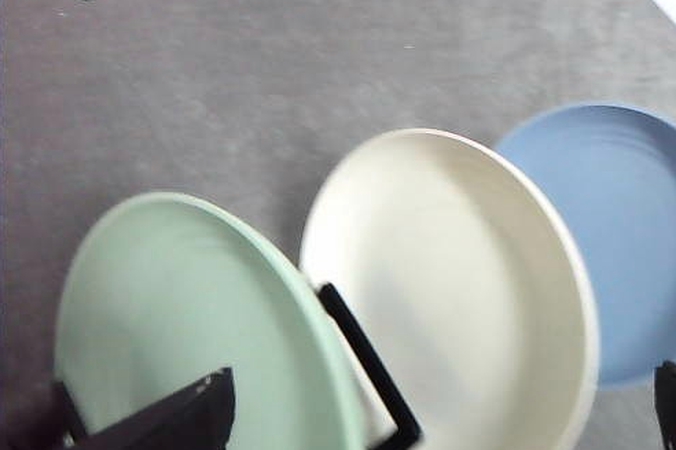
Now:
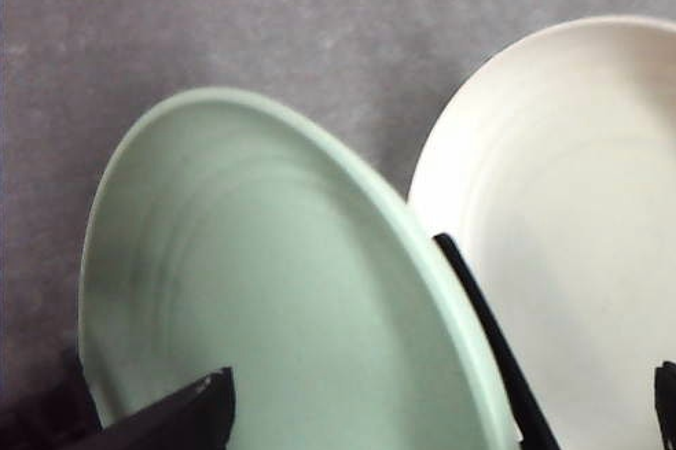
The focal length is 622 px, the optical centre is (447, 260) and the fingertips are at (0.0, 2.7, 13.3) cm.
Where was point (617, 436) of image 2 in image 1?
[464, 417]
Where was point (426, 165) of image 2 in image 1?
[313, 233]
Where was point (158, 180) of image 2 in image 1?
[119, 258]
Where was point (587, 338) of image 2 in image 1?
[436, 347]
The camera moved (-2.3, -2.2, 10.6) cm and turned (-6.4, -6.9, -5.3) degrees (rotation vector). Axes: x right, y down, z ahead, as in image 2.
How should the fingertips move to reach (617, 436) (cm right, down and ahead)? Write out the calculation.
In image 1: (464, 417)
Lens distortion: small
With the camera's turn undone = (464, 417) rotated by (6.4, 6.9, 5.3) degrees = (527, 350)
Shift in x = 527 − 617 = -90 px
Pixels from centre = 527 − 447 = 80 px
Depth = (focal length × move right − pixels from centre × move ahead) ÷ shift = (622 × (-2.3) − 80 × 10.6) ÷ (-90) = (-1430.6 − 848) ÷ (-90) = -2278.6 ÷ (-90) = 25.3 cm
Right of the camera = (x − centre x) × depth ÷ focal length = (617 − 447) × 25.3 ÷ 622 = 6.9 cm
Down from the camera = (y − centre y) × depth ÷ focal length = (436 − 260) × 25.3 ÷ 622 = 7.2 cm
Offset = (right, down, depth) − fingertips = (6.9, 7.2, 25.3) − (0.0, 2.7, 13.3) = (6.9, 4.5, 12.0) cm
Would closing now pinch that exact spot? no
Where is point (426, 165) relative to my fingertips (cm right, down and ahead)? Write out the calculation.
In image 1: (313, 233)
Lens distortion: small
With the camera's turn undone = (313, 233) rotated by (6.4, 6.9, 5.3) degrees = (395, 155)
Shift in x = 395 − 426 = -31 px
Pixels from centre = 395 − 447 = -52 px
Depth = (focal length × move right − pixels from centre × move ahead) ÷ shift = (622 × (-2.3) − (-52) × 10.6) ÷ (-31) = (-1430.6 − (-551.2)) ÷ (-31) = -879.4 ÷ (-31) = 28.4 cm
Right of the camera = (x − centre x) × depth ÷ focal length = (426 − 447) × 28.4 ÷ 622 = -1.0 cm
Down from the camera = (y − centre y) × depth ÷ focal length = (165 − 260) × 28.4 ÷ 622 = -4.3 cm
Offset = (right, down, depth) − fingertips = (-1.0, -4.3, 28.4) − (0.0, 2.7, 13.3) = (-1.0, -7.0, 15.1) cm
Would closing now pinch that exact spot? no
